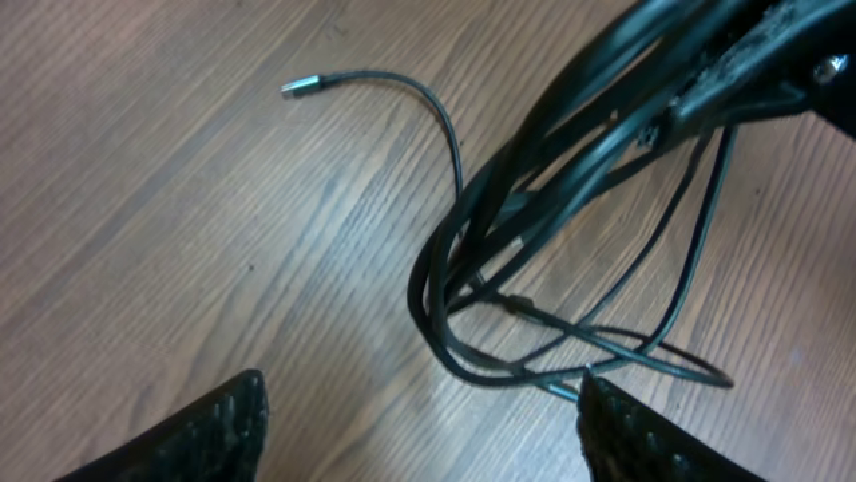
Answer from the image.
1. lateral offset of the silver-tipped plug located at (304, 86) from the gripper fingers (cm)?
Left: 9.3 cm.
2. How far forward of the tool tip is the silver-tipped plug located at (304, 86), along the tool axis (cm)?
26.9 cm.
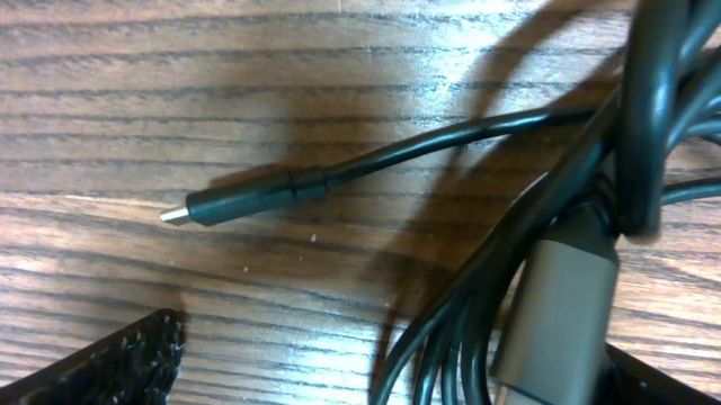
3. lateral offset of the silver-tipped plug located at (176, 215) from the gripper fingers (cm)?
Left: 4.6 cm.
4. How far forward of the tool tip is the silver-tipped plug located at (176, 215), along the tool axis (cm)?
1.0 cm.
